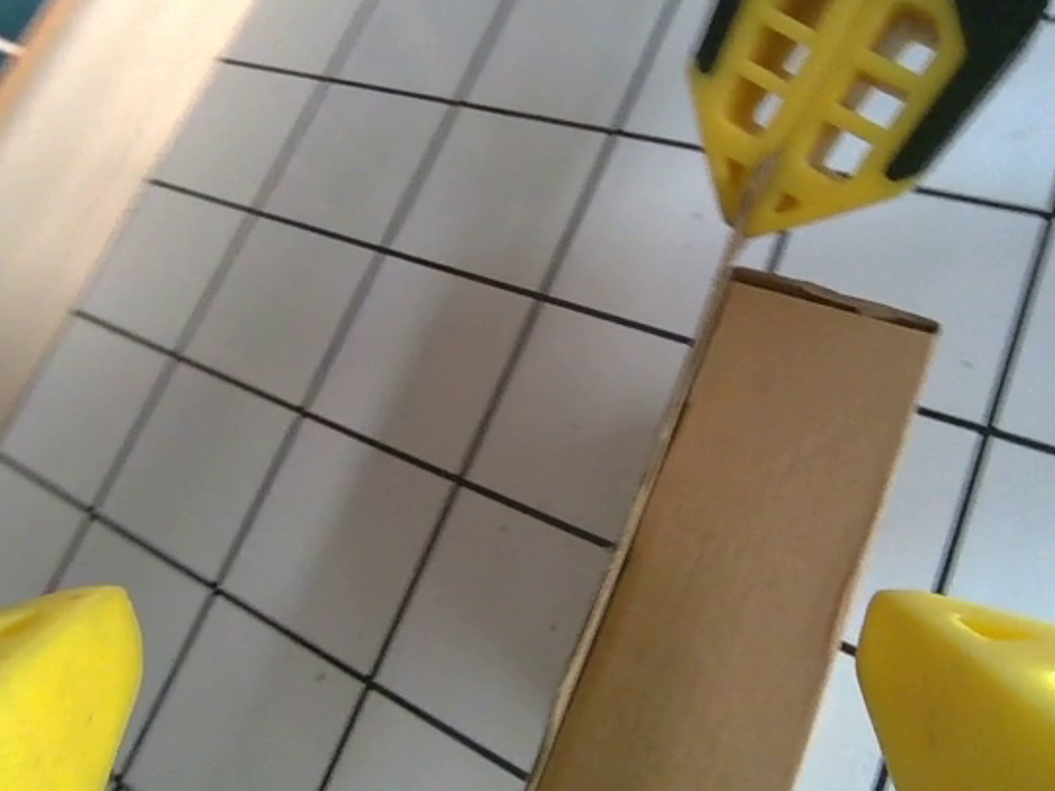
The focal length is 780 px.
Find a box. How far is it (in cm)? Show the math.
Position in the image: (688, 700)
Endpoints: (628, 532), (845, 605)
Apparent size = √((845 − 628)² + (605 − 532)²) = 229 px
Real size ≈ 4.9 cm
Depth = focal length × real size / apparent size = 780 × 4.9 / 229 = 16.7 cm
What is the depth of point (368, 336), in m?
0.417
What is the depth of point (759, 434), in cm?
18.4
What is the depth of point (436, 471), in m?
0.376
